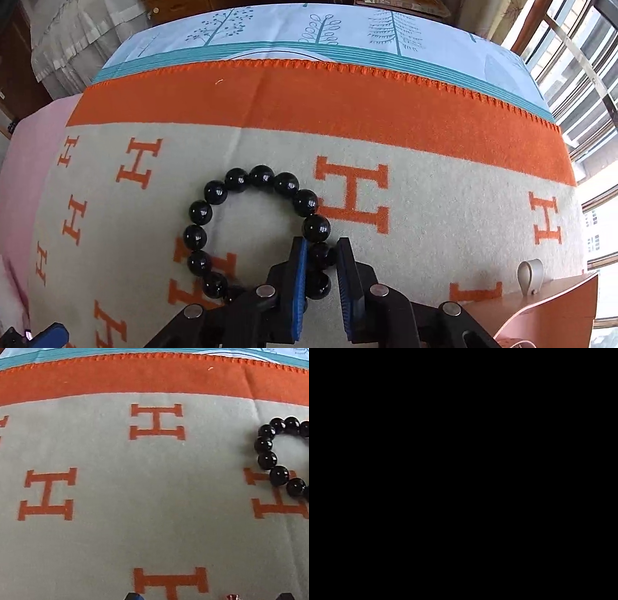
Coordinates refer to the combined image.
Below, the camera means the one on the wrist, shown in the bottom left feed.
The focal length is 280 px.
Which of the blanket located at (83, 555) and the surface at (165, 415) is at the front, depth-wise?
Weighing the blanket located at (83, 555) against the surface at (165, 415) for camera distance, the nearer is the blanket located at (83, 555).
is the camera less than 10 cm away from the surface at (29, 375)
No
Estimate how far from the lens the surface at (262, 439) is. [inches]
Looking through the camera, the surface at (262, 439) is about 8.1 in away.
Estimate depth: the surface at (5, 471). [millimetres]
The surface at (5, 471) has a depth from the camera of 208 mm.
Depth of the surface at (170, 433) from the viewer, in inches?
The camera sees the surface at (170, 433) at a depth of 8.7 in.
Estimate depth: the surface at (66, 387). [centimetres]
The distance from the camera to the surface at (66, 387) is 26.5 cm.
